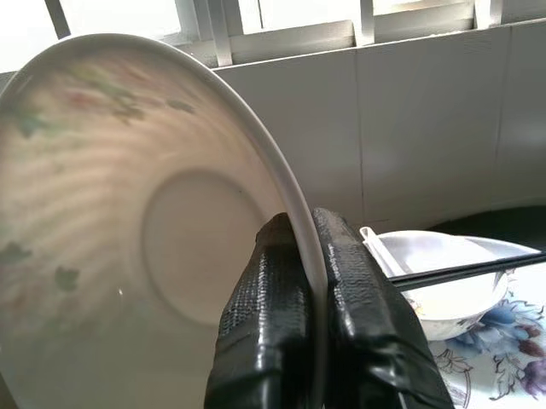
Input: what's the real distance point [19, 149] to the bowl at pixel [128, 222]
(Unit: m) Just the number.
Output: 0.049
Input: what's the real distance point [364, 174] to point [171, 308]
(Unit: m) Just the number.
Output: 0.352
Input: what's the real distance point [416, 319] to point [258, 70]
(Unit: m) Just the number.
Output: 0.378
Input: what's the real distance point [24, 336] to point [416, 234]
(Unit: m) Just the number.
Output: 0.325
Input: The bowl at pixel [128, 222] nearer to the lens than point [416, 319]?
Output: nope
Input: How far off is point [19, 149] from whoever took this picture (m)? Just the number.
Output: 0.127
